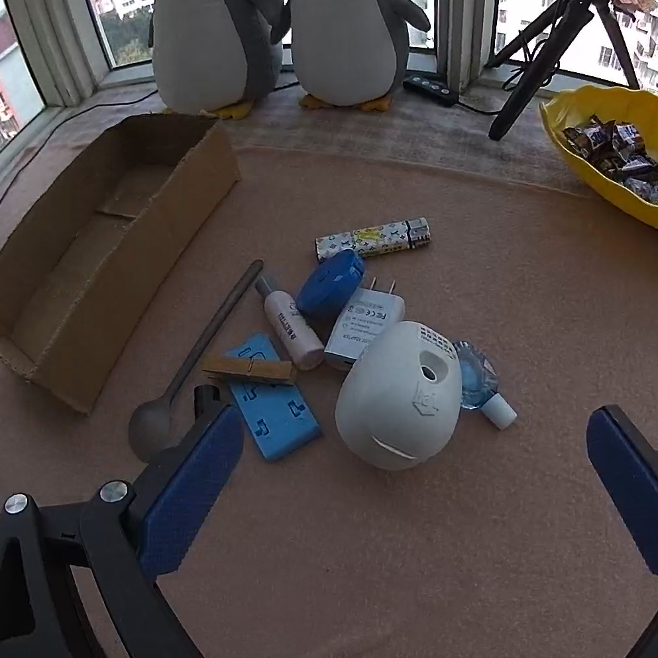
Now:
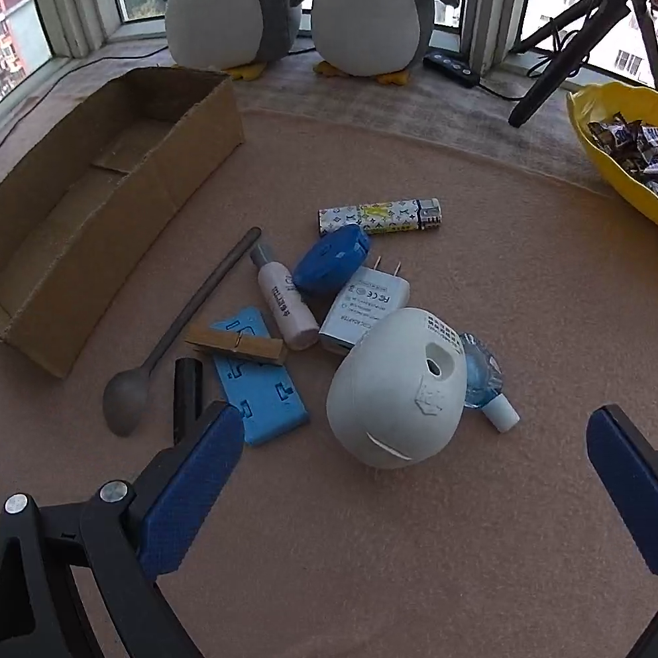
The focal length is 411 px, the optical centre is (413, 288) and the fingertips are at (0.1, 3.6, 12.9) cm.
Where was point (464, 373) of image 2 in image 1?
[458, 376]
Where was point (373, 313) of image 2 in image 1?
[372, 329]
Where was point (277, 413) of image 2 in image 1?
[291, 428]
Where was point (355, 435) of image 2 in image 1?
[361, 439]
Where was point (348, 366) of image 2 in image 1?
[351, 379]
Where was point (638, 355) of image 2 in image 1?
[629, 346]
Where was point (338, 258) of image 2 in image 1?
[336, 281]
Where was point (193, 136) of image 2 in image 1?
[191, 178]
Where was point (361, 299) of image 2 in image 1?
[360, 318]
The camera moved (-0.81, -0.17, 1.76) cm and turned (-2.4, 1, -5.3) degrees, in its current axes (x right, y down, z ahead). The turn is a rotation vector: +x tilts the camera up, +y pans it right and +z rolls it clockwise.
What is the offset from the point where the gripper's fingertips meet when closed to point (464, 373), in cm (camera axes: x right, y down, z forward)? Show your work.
In image 1: (458, 376)
Lens distortion: small
Corrected for the turn = (458, 376) rotated by (2.4, -1, 5.3) degrees = (443, 361)
Parallax in x = 443 - 464 = -21 px
Pixels from centre = 443 - 413 = 30 px
Depth = (focal length * move right - pixels from centre * move ahead) / parallax = (411 * (-0.81) - 30 * 1.76) / (-21) = (-332.91 - 52.8) / (-21) = -385.71 / (-21) = 18.4 cm
Right of the camera = (x - centre x) * depth / focal length = (464 - 413) * 18.4 / 411 = 2.3 cm
Down from the camera = (y - centre y) * depth / focal length = (373 - 288) * 18.4 / 411 = 3.8 cm
Offset = (right, down, depth) - fingertips = (2.3, 3.8, 18.4) - (0.1, 3.6, 12.9) = (2.2, 0.2, 5.5) cm
Between the fingers? no
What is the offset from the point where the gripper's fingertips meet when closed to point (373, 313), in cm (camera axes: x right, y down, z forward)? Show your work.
In image 1: (372, 329)
Lens distortion: small
Corrected for the turn = (372, 329) rotated by (2.4, -1, 5.3) degrees = (362, 307)
Parallax in x = 362 - 373 = -11 px
Pixels from centre = 362 - 413 = -51 px
Depth = (focal length * move right - pixels from centre * move ahead) / parallax = (411 * (-0.81) - (-51) * 1.76) / (-11) = (-332.91 - (-89.76)) / (-11) = -243.15 / (-11) = 22.1 cm
Right of the camera = (x - centre x) * depth / focal length = (373 - 413) * 22.1 / 411 = -2.2 cm
Down from the camera = (y - centre y) * depth / focal length = (313 - 288) * 22.1 / 411 = 1.3 cm
Offset = (right, down, depth) - fingertips = (-2.2, 1.3, 22.1) - (0.1, 3.6, 12.9) = (-2.3, -2.3, 9.2) cm
Between the fingers? no
